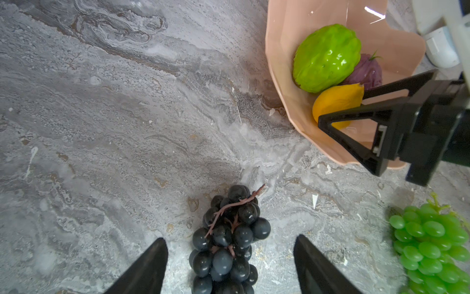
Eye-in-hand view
Which side of the bumpy lime-green fruit at column 327, row 57 is its near side to the gripper, right or left, as the camera sees it?
left
Holding the gripper still, which way must the yellow fruit at column 338, row 98 be shifted, right or left as the camera sees it, to end up at the gripper?
left
